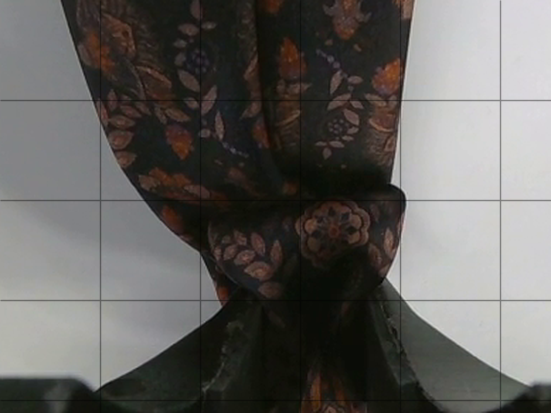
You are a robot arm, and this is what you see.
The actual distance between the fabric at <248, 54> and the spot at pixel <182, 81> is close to 1.2 centimetres.
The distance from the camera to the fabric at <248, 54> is 9.2 centimetres.
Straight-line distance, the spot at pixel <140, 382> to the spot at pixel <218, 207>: 4.5 centimetres.
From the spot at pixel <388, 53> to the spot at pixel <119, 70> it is 4.6 centimetres.
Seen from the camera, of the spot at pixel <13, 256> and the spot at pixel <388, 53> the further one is the spot at pixel <13, 256>.
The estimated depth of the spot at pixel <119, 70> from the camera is 9.3 centimetres.
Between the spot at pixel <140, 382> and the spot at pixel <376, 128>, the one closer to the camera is the spot at pixel <140, 382>.
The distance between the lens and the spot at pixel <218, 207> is 11.2 centimetres.
